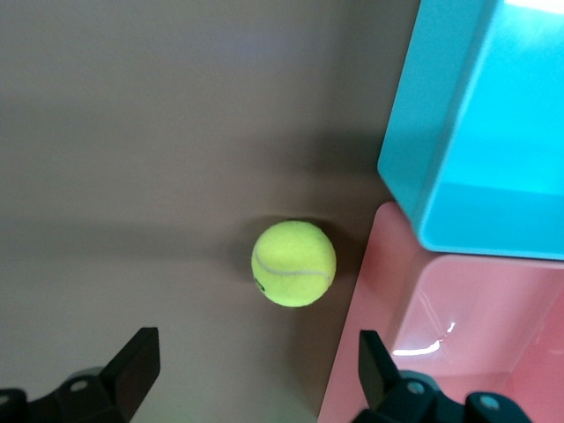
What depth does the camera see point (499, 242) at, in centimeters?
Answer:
Approx. 21.1cm.
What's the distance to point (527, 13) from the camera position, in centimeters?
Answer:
Approx. 23.8cm.
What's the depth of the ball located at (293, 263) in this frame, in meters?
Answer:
Approx. 0.246m.
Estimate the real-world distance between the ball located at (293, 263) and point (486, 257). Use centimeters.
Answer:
Approx. 12.4cm.
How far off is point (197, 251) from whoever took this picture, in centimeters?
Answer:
Approx. 29.6cm.
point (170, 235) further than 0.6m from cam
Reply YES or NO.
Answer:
NO.
